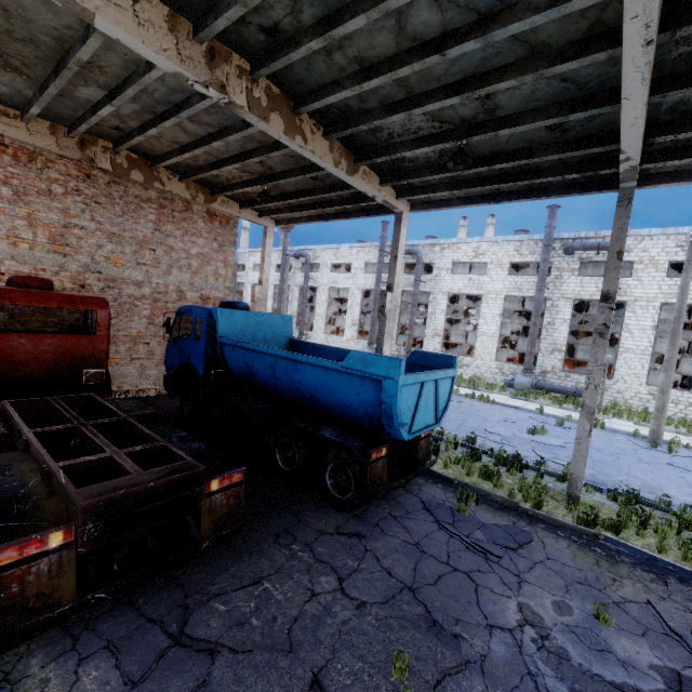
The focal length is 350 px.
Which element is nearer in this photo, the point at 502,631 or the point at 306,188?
the point at 502,631

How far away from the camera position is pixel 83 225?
11.1 metres

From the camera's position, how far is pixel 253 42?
6082mm

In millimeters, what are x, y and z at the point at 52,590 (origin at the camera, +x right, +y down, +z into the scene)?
(-2973, 2480, 3504)

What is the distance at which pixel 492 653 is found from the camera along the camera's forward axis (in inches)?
168

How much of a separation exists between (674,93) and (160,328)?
49.6ft

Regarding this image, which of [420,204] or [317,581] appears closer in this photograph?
[317,581]

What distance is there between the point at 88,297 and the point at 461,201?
10.7m

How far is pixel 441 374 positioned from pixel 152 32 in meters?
7.72

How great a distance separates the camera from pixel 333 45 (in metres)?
5.94

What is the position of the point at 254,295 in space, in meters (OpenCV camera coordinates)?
(-4.16, -2.29, 15.77)

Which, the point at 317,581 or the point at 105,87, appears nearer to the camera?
the point at 317,581

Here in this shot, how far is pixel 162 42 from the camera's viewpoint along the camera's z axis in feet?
17.6

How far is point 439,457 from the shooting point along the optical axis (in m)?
10.5

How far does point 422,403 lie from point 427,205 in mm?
7400

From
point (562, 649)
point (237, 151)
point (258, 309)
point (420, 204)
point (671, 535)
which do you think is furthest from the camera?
point (258, 309)

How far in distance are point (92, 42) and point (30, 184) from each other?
6.35 m

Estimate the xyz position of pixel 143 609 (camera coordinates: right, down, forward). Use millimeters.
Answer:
(-2536, 3293, 4328)

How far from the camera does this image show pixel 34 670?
351 cm

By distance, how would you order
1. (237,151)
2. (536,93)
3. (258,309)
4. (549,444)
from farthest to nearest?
1. (258,309)
2. (549,444)
3. (237,151)
4. (536,93)

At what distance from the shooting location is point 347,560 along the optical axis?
561cm

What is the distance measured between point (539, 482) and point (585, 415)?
2012 mm

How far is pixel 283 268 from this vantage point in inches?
1587
